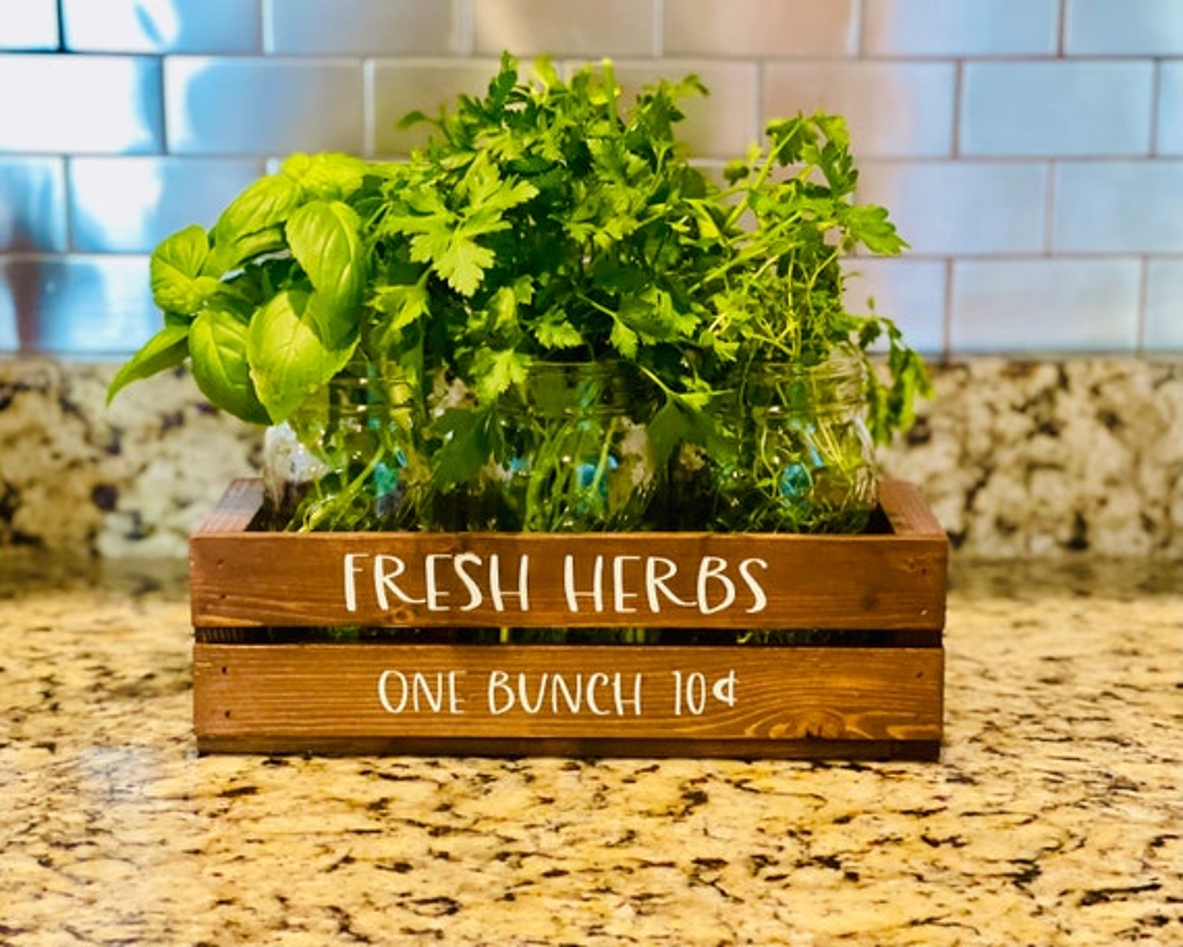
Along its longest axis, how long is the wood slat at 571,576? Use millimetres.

Around 345 mm, longest side.

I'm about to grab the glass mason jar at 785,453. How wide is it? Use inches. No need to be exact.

3 in or so.

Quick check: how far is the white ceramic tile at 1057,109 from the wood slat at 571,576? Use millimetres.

I get 538 mm.

